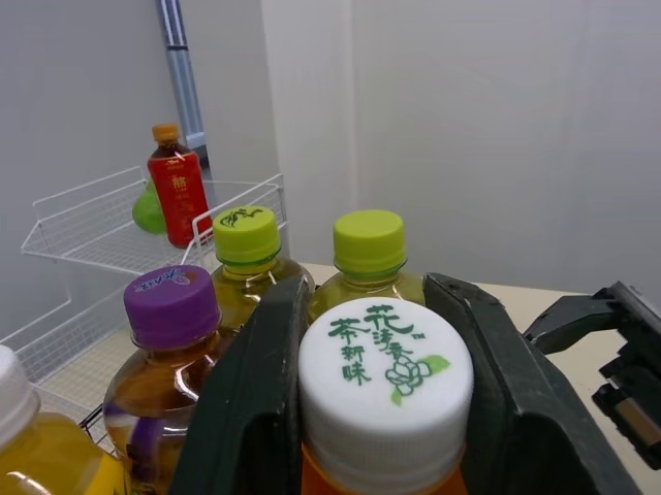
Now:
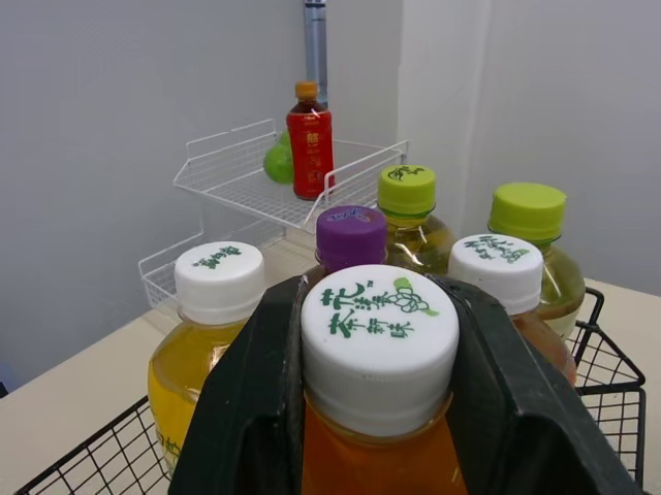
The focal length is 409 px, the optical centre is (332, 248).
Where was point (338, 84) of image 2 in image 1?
[213, 124]
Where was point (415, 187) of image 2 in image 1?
[252, 231]
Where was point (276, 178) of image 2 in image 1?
[149, 229]
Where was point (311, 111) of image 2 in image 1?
[175, 155]
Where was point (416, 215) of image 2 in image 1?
[260, 261]
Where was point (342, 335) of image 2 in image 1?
moved
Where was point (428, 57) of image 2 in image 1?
[299, 92]
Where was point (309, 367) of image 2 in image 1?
on the gripper
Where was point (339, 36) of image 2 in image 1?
[207, 77]
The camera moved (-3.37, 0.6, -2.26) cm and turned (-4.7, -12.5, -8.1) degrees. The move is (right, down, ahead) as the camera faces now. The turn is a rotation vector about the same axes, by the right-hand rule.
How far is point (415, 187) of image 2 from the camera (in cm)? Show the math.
Same point in image 1: (252, 231)
Lens distortion: small
With the camera's turn undone = (252, 231) rotated by (4.7, 12.5, 8.1) degrees = (347, 193)
Shift in x = 347 − 415 = -68 px
Pixels from centre = 347 − 332 = 15 px
Depth = (focal length × move right − pixels from centre × move ahead) ÷ shift = (409 × (-3.37) − 15 × (-2.26)) ÷ (-68) = (-1378.33 − (-33.9)) ÷ (-68) = -1344.43 ÷ (-68) = 19.8 cm
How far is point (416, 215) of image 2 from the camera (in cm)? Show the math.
Same point in image 1: (260, 261)
Lens distortion: small
With the camera's turn undone = (260, 261) rotated by (4.7, 12.5, 8.1) degrees = (351, 224)
Shift in x = 351 − 416 = -65 px
Pixels from centre = 351 − 332 = 19 px
Depth = (focal length × move right − pixels from centre × move ahead) ÷ shift = (409 × (-3.37) − 19 × (-2.26)) ÷ (-65) = (-1378.33 − (-42.94)) ÷ (-65) = -1335.39 ÷ (-65) = 20.5 cm
